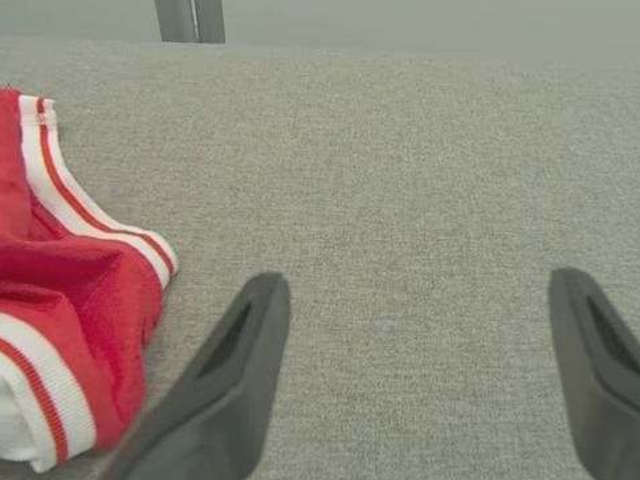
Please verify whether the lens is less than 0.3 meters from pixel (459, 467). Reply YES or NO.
YES
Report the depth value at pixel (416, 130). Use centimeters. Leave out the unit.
34.7
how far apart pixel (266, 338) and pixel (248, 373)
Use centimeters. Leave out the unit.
0.8
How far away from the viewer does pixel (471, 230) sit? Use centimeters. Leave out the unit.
27.6
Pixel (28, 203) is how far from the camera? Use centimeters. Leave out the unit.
22.4
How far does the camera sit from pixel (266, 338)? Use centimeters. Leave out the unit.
9.5
